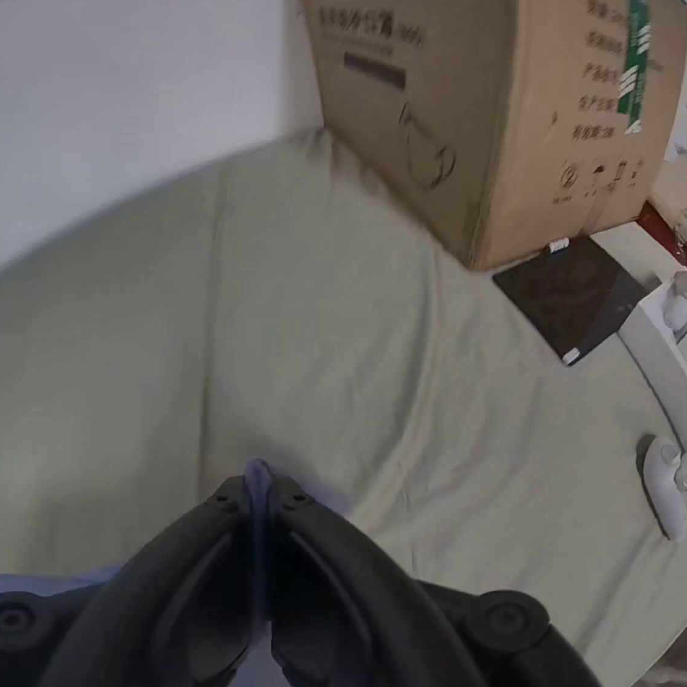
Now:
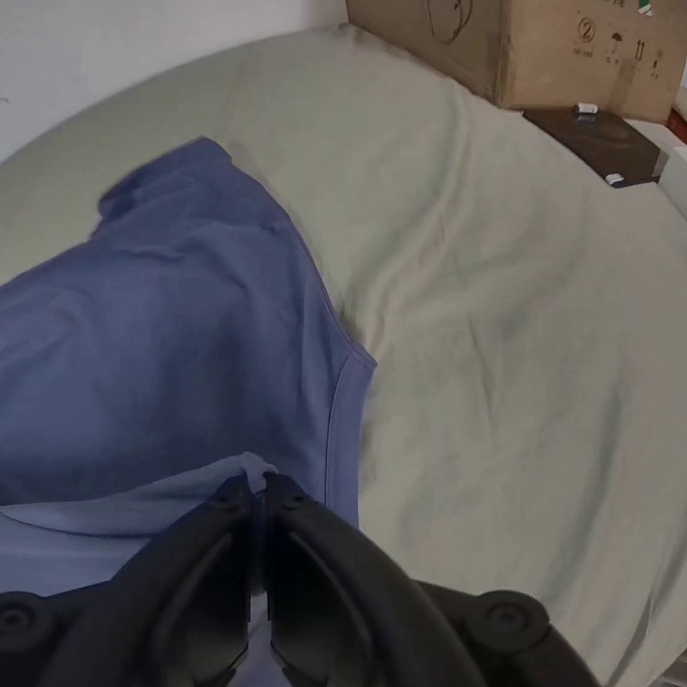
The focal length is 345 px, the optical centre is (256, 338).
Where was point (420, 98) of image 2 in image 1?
[395, 269]
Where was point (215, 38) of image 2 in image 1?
[194, 152]
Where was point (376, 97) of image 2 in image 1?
[353, 271]
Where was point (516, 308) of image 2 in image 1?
[449, 520]
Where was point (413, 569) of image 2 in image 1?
hidden
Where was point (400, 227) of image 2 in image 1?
[367, 456]
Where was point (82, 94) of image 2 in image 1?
[67, 209]
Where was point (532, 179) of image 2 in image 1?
[488, 376]
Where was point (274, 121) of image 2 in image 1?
[260, 307]
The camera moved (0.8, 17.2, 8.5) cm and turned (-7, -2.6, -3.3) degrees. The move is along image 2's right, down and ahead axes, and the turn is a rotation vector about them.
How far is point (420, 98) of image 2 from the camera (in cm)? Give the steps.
Match in image 1: (395, 269)
Lens distortion: too large to triangulate
Depth by eye ~ 34.3 cm
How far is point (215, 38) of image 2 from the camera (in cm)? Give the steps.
Match in image 1: (194, 152)
Lens distortion: too large to triangulate
Depth by eye ~ 63.7 cm
